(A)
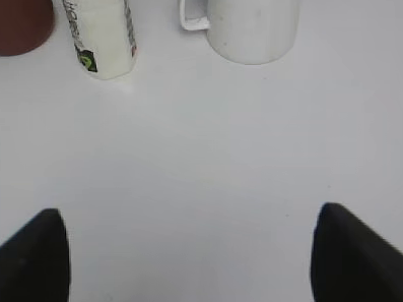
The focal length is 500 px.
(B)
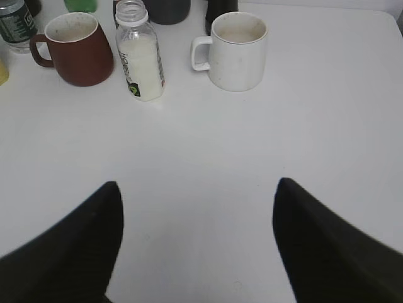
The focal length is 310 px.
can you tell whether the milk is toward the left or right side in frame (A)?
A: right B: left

B

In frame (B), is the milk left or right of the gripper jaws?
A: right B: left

B

